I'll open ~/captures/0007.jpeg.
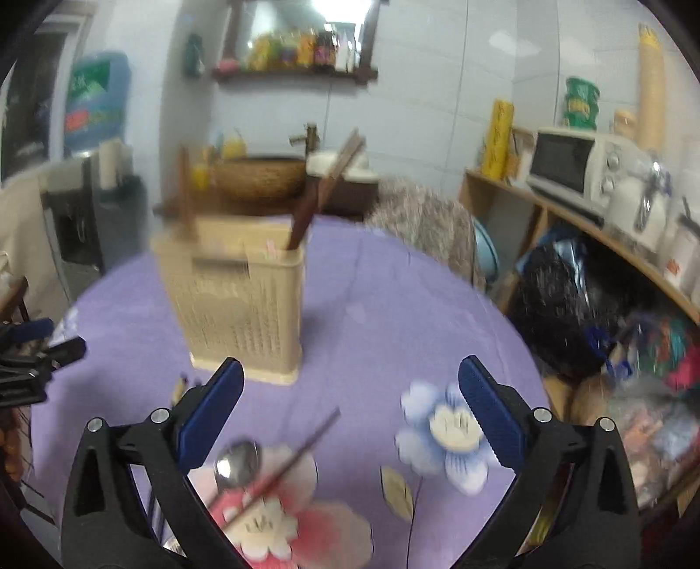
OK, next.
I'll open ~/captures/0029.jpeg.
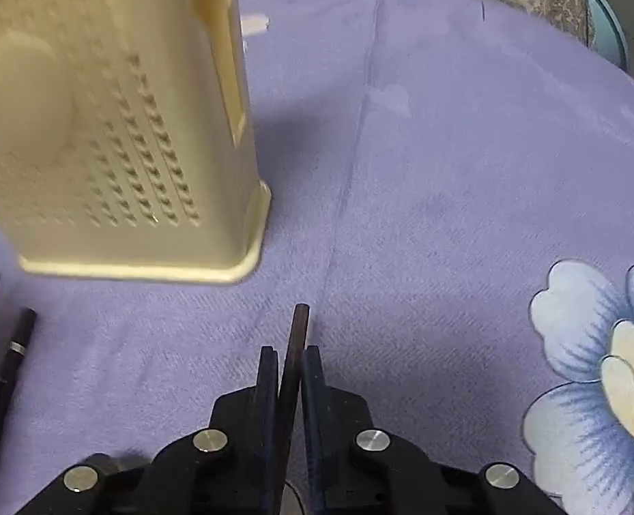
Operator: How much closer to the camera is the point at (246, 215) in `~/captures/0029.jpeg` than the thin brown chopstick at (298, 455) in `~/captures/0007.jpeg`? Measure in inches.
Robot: 1.4
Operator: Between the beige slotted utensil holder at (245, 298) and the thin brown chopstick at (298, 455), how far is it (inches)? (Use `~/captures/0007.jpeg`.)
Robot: 5.9
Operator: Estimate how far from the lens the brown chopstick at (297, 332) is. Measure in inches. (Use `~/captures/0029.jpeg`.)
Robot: 5.9
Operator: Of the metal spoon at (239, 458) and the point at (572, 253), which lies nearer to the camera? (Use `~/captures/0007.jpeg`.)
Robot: metal spoon at (239, 458)
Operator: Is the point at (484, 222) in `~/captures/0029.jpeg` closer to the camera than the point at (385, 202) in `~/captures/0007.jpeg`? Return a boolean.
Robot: True
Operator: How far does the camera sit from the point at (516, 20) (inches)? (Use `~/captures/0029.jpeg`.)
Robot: 13.6
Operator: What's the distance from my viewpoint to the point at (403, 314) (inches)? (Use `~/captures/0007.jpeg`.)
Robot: 16.0
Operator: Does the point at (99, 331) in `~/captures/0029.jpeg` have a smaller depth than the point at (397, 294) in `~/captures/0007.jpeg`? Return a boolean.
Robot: True
